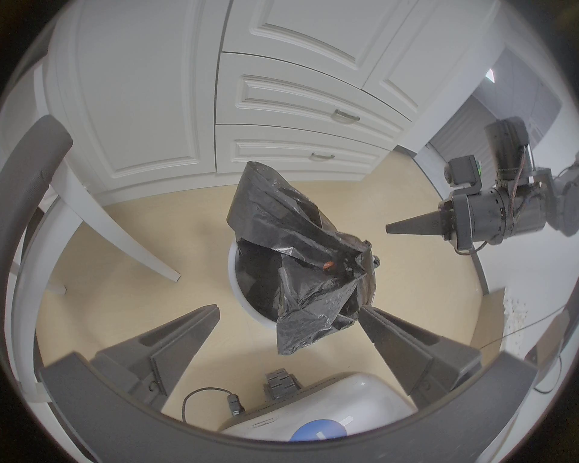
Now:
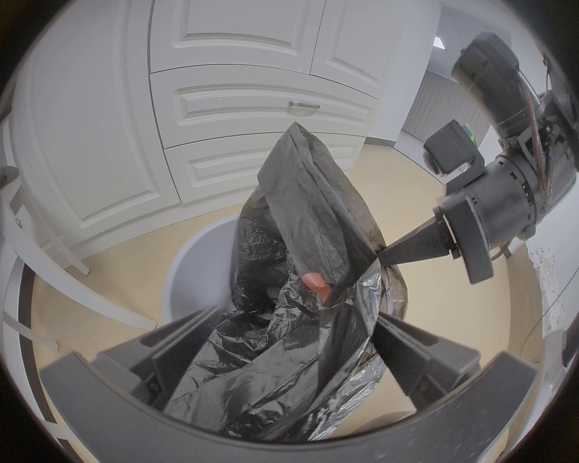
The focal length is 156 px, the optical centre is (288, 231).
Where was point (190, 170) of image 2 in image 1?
[233, 147]
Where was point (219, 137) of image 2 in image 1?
[267, 125]
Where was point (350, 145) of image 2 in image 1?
[374, 155]
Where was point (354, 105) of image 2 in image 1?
[389, 123]
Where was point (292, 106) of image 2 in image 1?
[336, 113]
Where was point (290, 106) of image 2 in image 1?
[335, 113]
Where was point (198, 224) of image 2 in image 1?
[226, 193]
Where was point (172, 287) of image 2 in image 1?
[235, 255]
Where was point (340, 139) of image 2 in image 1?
[367, 148]
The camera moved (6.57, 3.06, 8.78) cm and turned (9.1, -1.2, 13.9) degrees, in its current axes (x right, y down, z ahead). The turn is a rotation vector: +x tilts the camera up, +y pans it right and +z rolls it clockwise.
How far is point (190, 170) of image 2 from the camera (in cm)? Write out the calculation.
In image 1: (233, 147)
Lens distortion: too large to triangulate
Estimated depth ~ 37.6 cm
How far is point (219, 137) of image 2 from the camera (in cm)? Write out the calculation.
In image 1: (267, 125)
Lens distortion: too large to triangulate
Estimated depth ~ 35.3 cm
